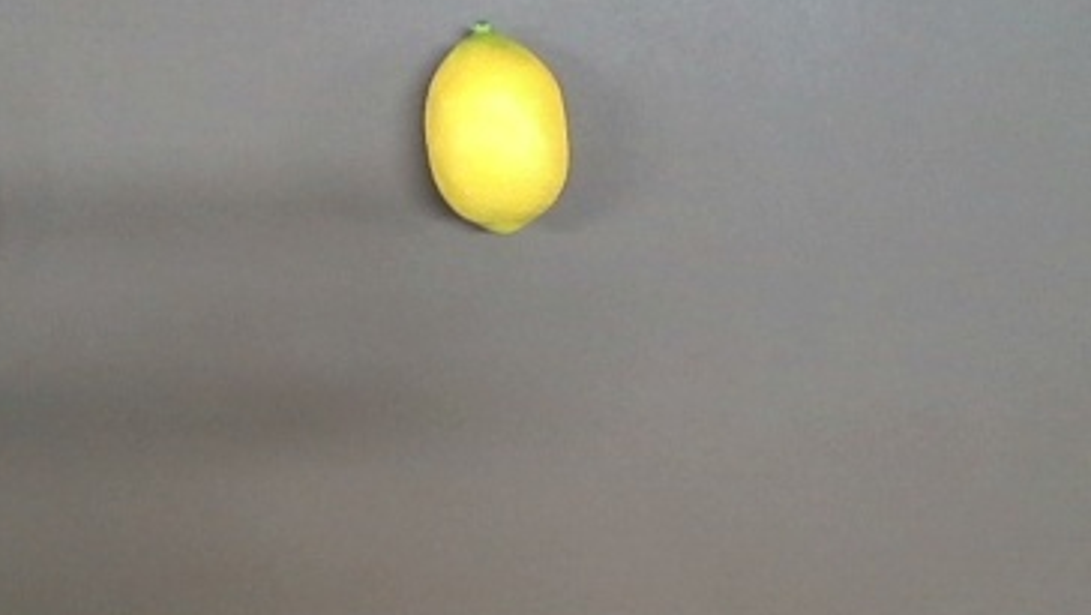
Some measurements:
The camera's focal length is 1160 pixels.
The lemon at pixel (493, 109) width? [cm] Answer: ~6.0 cm.
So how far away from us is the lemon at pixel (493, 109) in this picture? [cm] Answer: ~49.7 cm.
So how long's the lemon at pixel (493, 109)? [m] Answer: ~0.087 m.
